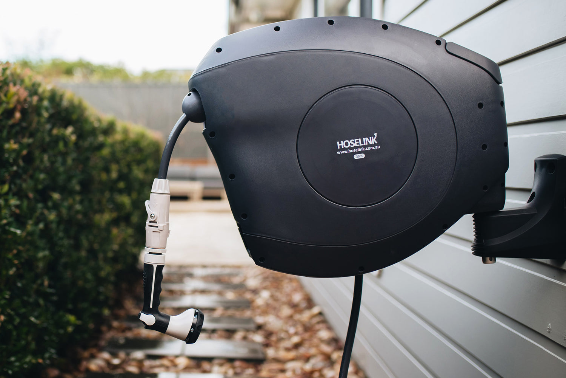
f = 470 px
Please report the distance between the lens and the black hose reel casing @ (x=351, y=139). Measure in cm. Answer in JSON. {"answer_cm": 74.3}
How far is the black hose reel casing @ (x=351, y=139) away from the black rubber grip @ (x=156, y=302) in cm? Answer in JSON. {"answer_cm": 40.8}
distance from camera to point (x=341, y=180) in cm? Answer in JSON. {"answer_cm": 74.4}
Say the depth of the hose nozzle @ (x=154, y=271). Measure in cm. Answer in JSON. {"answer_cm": 74.9}
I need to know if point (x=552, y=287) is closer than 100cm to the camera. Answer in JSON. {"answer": true}
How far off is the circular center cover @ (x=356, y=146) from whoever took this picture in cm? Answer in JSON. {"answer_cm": 74.3}
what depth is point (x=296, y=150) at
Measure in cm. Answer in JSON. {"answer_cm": 74.3}
